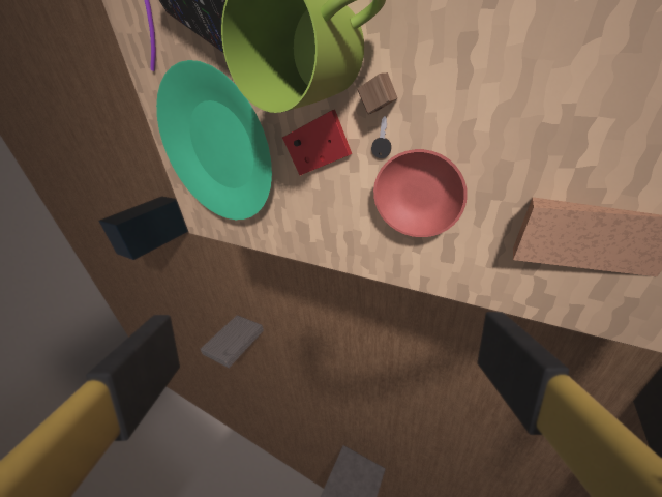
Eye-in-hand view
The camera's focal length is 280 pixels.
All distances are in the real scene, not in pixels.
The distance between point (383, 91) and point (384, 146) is 64 mm.
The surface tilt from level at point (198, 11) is 43°.
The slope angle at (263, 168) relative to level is 25°.
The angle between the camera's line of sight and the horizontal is 47°.
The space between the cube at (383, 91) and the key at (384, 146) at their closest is 9 mm.
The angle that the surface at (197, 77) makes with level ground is 26°.
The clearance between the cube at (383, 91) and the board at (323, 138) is 46 mm.
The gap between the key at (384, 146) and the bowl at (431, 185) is 17 mm.
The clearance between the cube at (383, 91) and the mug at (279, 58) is 13 mm.
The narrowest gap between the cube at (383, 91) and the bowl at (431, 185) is 51 mm.
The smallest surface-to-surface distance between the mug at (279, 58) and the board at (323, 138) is 15 mm.
